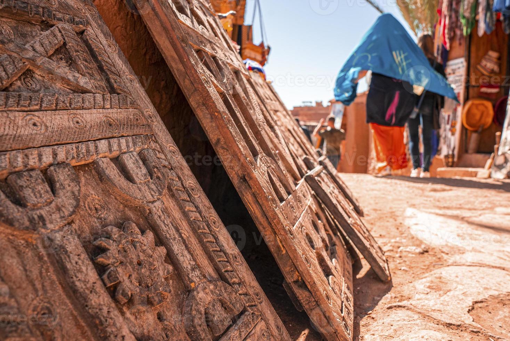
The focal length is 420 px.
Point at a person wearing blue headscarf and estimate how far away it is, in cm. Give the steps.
Location: (393, 89)
Endpoints: (383, 15), (402, 168)
Apparent size = sqrt((402 - 383)**2 + (168 - 15)**2) = 154 px
True size ~ 157.1 cm
Distance = focal length * true size / apparent size = 420 * 157.1 / 154 = 428.5 cm
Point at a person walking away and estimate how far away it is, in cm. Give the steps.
Location: (425, 116)
Endpoints: (420, 176), (431, 36)
Apparent size = sqrt((431 - 420)**2 + (176 - 36)**2) = 140 px
True size ~ 154.6 cm
Distance = focal length * true size / apparent size = 420 * 154.6 / 140 = 463.8 cm
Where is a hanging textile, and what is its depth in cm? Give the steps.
Location: (389, 61)
Endpoints: (348, 59), (445, 79)
Apparent size = sqrt((445 - 348)**2 + (79 - 59)**2) = 99 px
True size ~ 100.4 cm
Distance = focal length * true size / apparent size = 420 * 100.4 / 99 = 425.9 cm
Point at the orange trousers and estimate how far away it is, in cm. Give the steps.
Location: (389, 146)
Endpoints: (382, 125), (397, 169)
Apparent size = sqrt((397 - 382)**2 + (169 - 125)**2) = 46 px
True size ~ 51.6 cm
Distance = focal length * true size / apparent size = 420 * 51.6 / 46 = 471.1 cm
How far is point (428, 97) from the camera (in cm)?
450.3
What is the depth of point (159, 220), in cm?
162.1
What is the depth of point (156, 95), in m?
2.185
